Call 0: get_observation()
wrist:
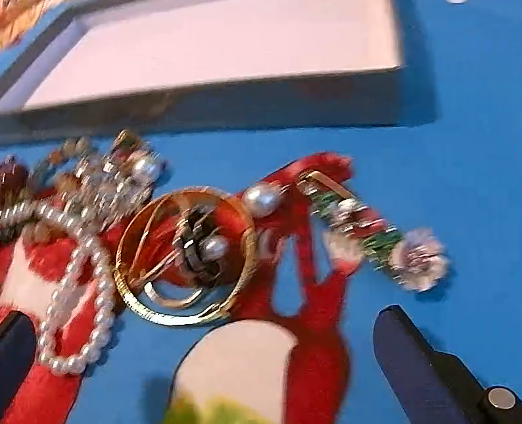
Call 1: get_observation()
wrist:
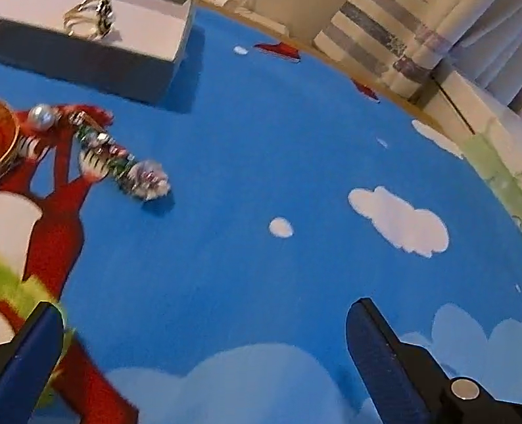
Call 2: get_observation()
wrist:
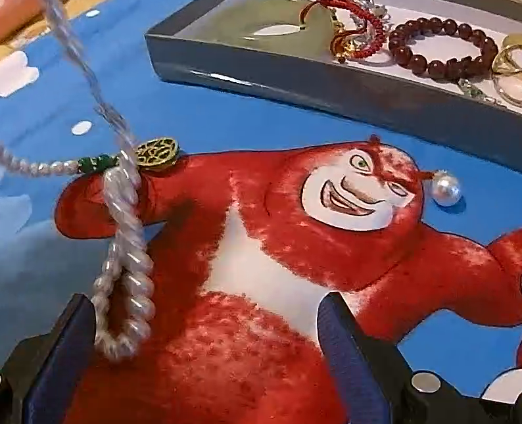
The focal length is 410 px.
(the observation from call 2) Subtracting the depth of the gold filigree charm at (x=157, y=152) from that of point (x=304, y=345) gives -0.06 meters.
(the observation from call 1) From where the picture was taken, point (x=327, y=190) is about 0.25 meters away.
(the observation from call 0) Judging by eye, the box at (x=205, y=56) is 0.25 meters from the camera.
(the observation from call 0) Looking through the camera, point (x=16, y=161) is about 0.22 meters away.
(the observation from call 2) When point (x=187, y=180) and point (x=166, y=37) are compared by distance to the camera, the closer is point (x=187, y=180).
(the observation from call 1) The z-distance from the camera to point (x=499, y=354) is 0.22 meters.
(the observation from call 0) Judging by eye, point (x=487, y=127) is 0.17 meters from the camera.
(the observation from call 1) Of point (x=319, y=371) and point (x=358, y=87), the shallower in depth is point (x=319, y=371).
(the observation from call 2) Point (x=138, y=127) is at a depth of 0.21 meters.
